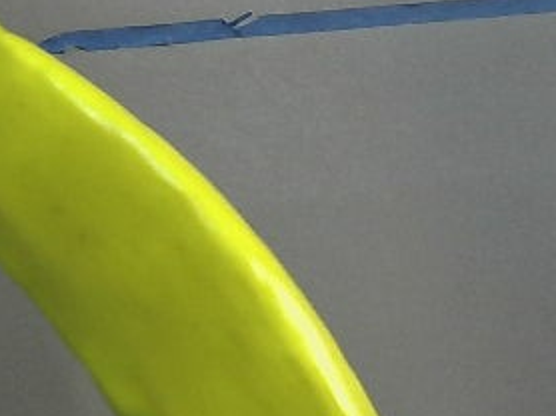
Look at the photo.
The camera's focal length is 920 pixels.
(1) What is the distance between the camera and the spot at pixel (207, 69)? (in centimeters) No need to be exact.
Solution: 35 centimeters.
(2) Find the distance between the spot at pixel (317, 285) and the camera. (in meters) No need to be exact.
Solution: 0.32 meters.
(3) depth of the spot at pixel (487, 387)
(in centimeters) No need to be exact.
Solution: 32 centimeters.
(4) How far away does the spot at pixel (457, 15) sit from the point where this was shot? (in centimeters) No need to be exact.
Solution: 38 centimeters.
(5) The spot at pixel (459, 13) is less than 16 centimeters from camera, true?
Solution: Nope.
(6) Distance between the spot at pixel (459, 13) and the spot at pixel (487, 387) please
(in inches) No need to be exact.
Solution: 6 inches.
